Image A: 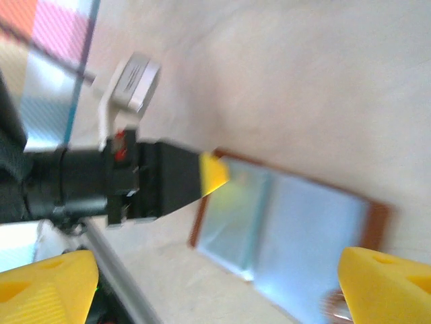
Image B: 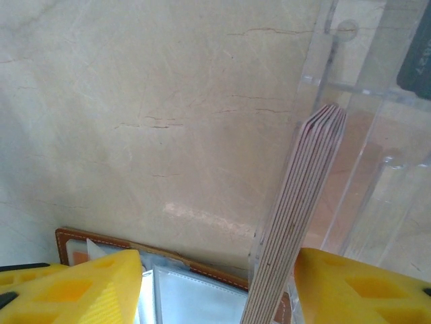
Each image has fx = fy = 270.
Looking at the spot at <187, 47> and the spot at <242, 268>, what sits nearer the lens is the spot at <187, 47>.
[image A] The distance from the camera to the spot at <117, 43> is 0.405 meters.
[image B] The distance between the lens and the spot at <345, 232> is 0.124 meters.
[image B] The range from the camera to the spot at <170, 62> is 0.122 meters.
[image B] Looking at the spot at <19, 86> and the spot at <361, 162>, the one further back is the spot at <19, 86>.
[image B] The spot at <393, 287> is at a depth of 0.065 meters.
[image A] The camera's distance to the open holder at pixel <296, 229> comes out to 0.189 meters.
